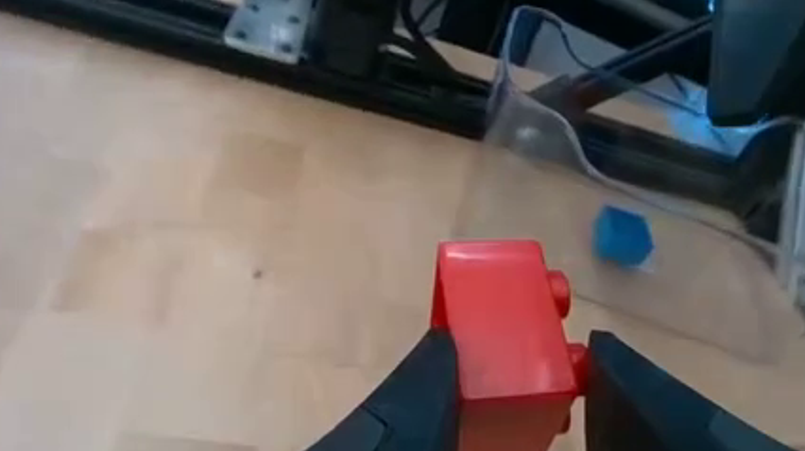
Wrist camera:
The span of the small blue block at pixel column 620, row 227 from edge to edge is 4.2 centimetres.
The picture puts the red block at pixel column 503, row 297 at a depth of 10.6 centimetres.
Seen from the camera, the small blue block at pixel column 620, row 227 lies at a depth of 41.2 centimetres.
